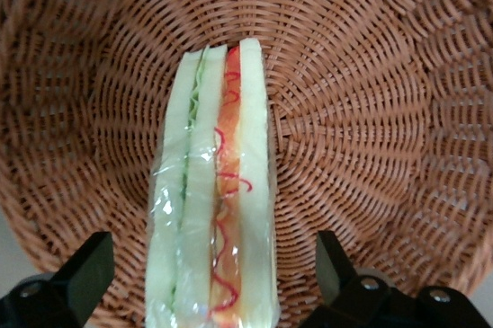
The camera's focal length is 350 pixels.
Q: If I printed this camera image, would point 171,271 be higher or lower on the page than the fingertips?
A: lower
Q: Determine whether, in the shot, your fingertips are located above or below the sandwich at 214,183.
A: below
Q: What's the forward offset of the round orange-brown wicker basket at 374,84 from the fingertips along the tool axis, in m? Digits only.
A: 0.058
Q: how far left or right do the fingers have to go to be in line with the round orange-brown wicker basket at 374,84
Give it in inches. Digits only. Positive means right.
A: +3.2
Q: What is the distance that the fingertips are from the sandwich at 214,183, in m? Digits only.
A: 0.031
